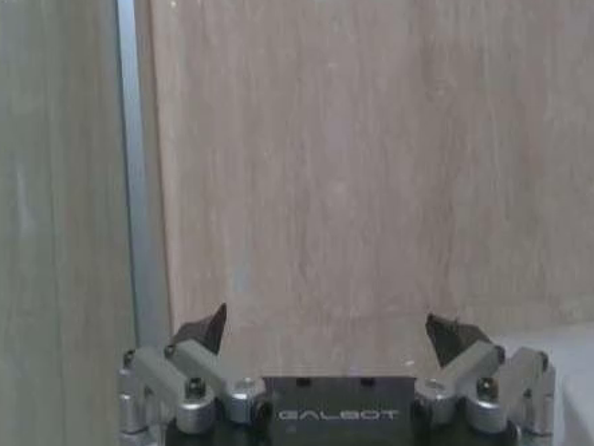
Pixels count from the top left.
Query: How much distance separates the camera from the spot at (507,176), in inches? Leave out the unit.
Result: 20.2
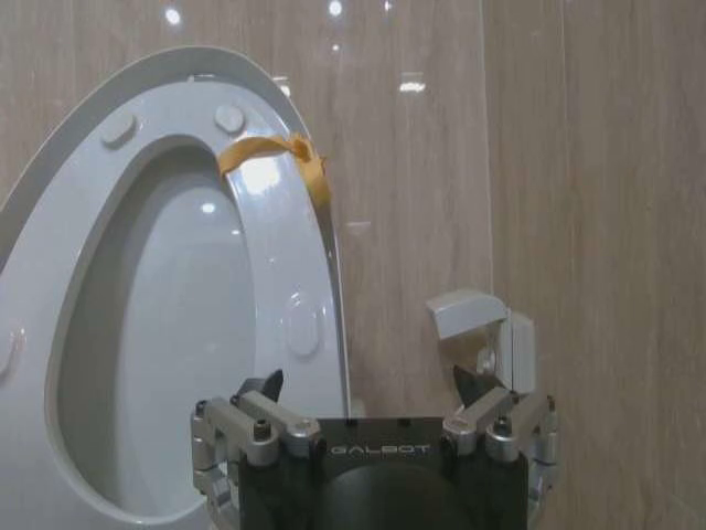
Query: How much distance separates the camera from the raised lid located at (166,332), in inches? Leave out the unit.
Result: 15.9
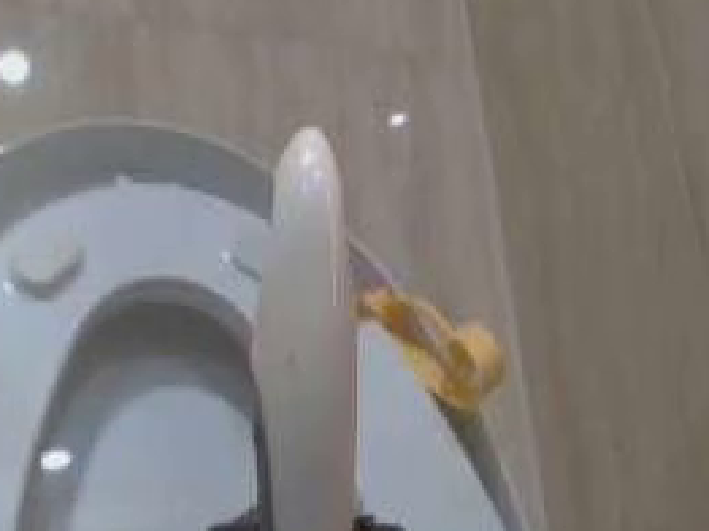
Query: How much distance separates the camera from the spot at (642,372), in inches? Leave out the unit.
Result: 33.0
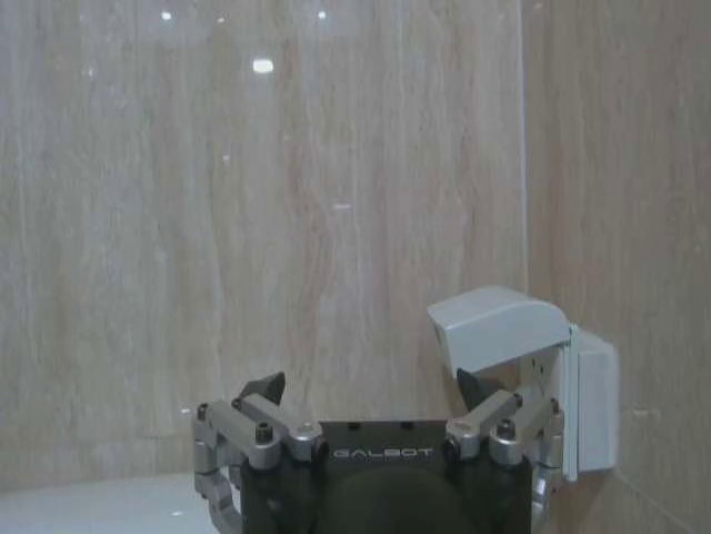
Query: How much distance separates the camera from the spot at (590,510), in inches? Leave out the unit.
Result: 14.3
